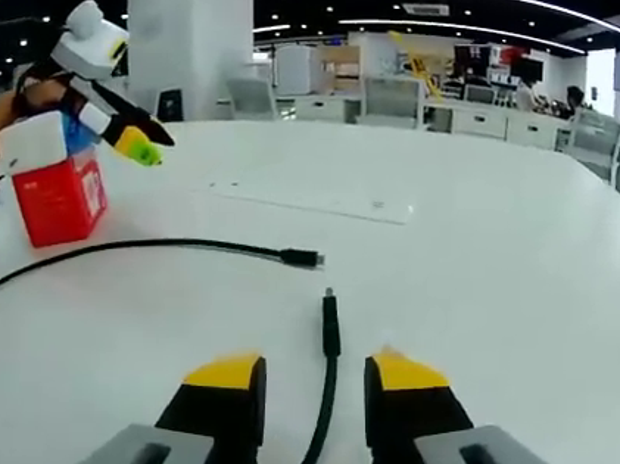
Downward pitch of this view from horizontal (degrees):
29 deg
